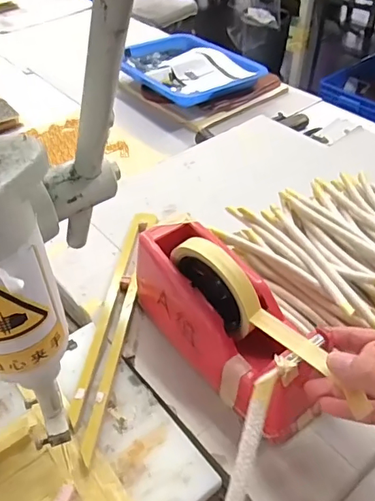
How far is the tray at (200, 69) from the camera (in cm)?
96.3
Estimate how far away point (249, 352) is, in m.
0.380
